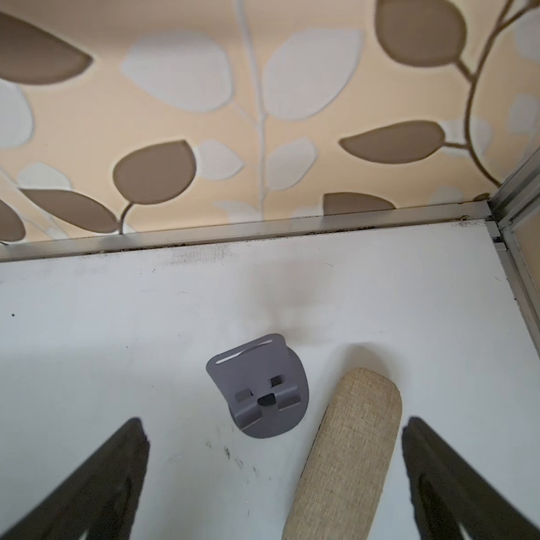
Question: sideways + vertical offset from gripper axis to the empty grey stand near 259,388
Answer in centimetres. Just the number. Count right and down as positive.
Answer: (-1.0, 10.1)

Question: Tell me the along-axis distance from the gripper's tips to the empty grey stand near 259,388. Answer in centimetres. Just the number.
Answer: 11.2

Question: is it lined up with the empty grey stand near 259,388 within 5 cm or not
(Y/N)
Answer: N.

